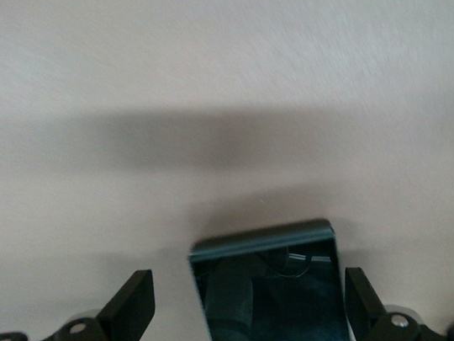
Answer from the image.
Sideways, where's the phone at pixel <269, 298> compared to the fingertips?
Answer: From here, 1 cm to the right.
